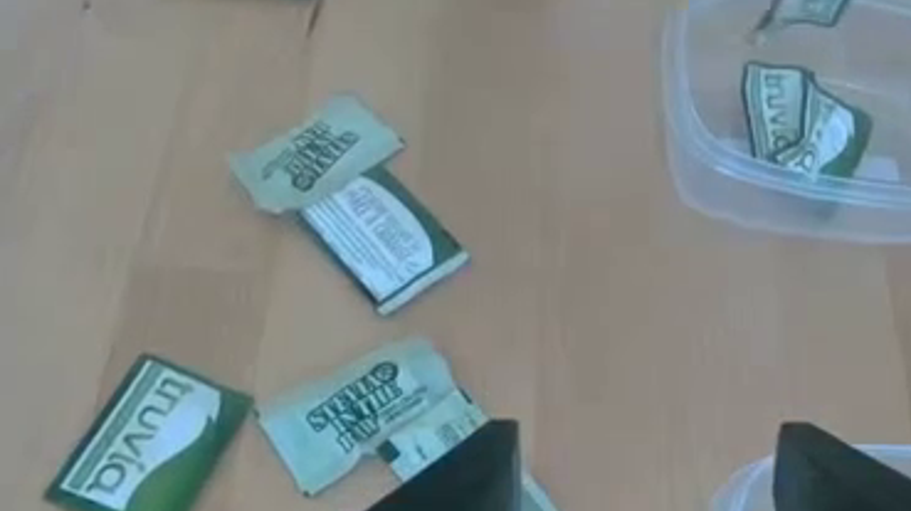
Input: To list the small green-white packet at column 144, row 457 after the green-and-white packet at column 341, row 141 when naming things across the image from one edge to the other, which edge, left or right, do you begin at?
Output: right
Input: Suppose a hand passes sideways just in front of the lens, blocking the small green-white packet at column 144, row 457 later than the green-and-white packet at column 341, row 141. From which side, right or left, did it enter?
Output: right
